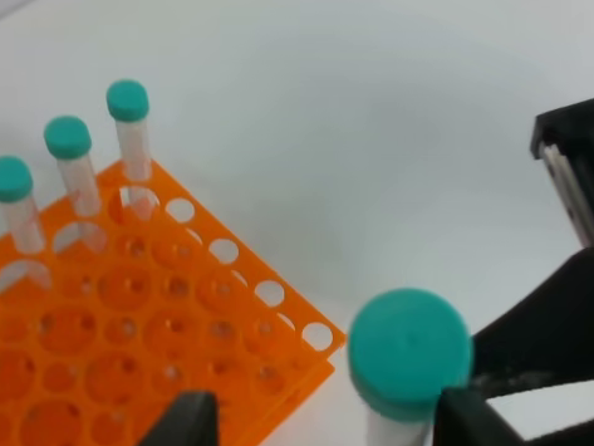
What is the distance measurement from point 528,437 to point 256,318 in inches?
6.99

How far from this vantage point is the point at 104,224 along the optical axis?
40.7cm

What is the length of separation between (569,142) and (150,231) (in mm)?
250

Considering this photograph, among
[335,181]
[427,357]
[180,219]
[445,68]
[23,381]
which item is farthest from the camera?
[445,68]

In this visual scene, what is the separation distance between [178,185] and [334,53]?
0.676ft

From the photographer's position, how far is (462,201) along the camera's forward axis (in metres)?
0.508

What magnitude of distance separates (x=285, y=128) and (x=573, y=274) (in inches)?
13.67

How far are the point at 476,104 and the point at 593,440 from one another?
408 millimetres

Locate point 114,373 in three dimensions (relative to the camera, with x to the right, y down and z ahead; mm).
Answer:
(-91, 75, 379)

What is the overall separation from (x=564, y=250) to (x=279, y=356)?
0.214 metres

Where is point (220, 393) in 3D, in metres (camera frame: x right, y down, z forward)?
(-0.039, 0.087, 0.384)

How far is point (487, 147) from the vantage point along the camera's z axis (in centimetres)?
53.5

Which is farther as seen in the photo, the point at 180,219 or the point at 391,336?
the point at 180,219

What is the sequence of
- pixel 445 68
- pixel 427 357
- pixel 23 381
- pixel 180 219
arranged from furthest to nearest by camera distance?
pixel 445 68
pixel 180 219
pixel 23 381
pixel 427 357

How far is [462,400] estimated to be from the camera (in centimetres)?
11.3

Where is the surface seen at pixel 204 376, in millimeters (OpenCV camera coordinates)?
(-47, 77, 383)

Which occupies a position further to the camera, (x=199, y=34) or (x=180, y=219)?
(x=199, y=34)

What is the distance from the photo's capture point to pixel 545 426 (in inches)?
17.57

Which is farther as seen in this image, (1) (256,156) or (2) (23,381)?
(1) (256,156)

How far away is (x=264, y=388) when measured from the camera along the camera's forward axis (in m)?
0.390

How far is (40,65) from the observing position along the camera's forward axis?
21.52 inches

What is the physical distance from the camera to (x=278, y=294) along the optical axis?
0.422 metres

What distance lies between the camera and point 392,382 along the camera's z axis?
118mm
